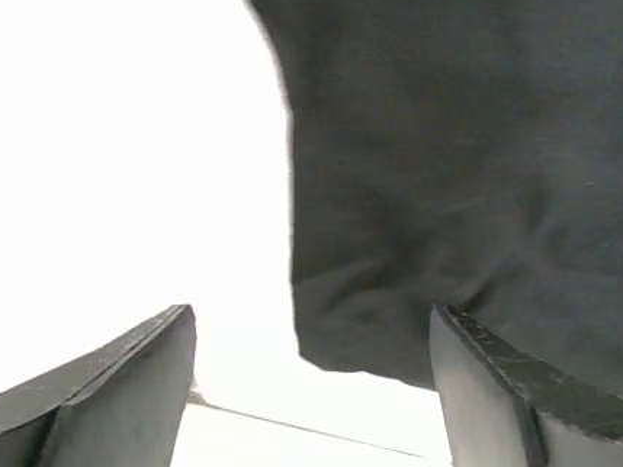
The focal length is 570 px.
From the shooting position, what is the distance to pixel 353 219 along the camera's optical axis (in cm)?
18.8

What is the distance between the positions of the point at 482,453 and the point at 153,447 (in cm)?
6.6

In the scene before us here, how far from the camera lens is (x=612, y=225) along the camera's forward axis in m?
0.160

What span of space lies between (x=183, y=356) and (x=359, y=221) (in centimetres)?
7.5

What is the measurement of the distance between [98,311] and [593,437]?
26.9 centimetres

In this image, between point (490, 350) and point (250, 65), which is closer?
point (490, 350)

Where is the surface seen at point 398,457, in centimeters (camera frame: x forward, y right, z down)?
(28.7, 4.5, 11.6)

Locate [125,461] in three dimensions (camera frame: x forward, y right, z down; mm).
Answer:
(101, -33, 41)

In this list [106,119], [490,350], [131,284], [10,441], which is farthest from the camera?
[131,284]

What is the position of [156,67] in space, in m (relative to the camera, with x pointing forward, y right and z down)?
(0.187, -0.050, -0.054)

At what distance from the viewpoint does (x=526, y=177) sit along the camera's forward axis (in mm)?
161

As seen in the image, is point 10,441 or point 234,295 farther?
point 234,295

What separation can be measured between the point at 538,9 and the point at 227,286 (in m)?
0.165

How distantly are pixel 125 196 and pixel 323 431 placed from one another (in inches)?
6.32

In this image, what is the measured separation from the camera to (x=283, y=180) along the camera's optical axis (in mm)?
198

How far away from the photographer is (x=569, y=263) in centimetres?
17.4

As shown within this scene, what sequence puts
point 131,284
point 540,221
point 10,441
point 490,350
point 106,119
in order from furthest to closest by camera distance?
point 131,284 → point 106,119 → point 540,221 → point 490,350 → point 10,441

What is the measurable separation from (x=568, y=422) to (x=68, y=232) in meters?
0.231

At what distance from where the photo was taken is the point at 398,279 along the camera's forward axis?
0.198 metres

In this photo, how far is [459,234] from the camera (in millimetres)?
179

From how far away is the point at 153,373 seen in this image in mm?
117

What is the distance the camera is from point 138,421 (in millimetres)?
108
